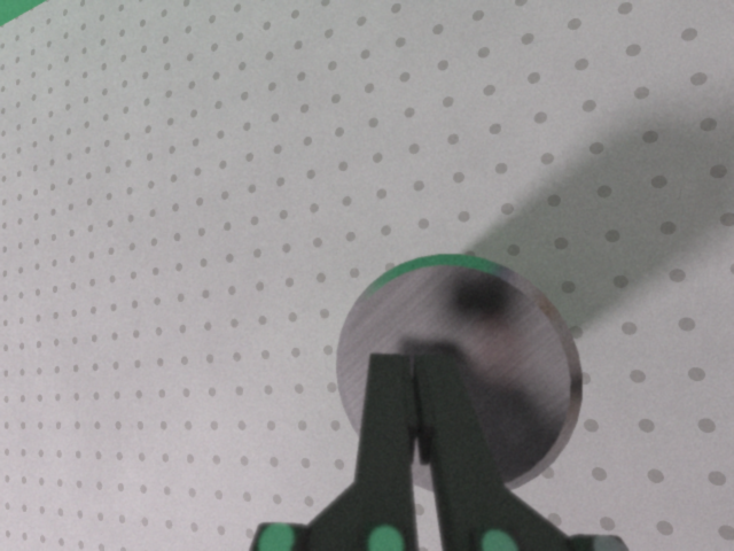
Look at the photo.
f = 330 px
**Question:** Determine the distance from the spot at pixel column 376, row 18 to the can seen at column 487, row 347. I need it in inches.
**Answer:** approx. 9.6 inches

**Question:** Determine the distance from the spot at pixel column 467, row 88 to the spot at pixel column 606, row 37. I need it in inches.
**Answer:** approx. 3.0 inches

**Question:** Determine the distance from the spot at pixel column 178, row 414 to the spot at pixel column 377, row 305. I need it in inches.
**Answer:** approx. 9.6 inches

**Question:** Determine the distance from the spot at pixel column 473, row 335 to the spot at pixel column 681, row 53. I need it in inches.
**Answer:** approx. 8.2 inches

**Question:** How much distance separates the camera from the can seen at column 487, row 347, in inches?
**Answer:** approx. 3.8 inches

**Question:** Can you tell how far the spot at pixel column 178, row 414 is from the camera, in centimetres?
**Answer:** approx. 26.6 centimetres

